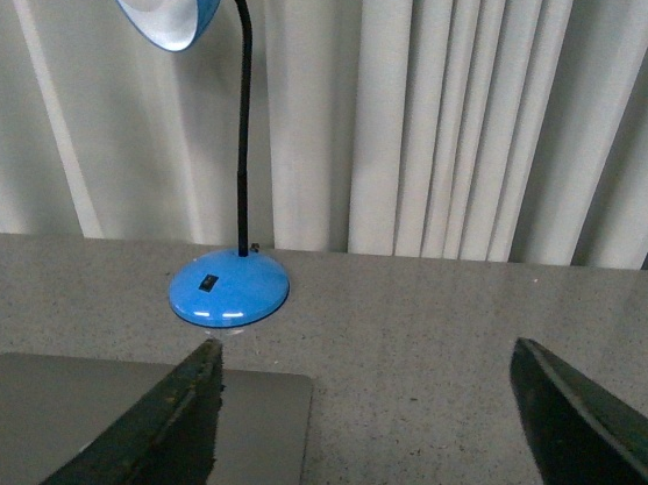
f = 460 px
Along the tool axis, the laptop sits beyond the tool tip by 0.19 m.
Measured left/right from the fingertips, the laptop sits 0.26 m to the left.
According to the wrist camera, the laptop sits relative to the claw's center line at 0.25 m down.
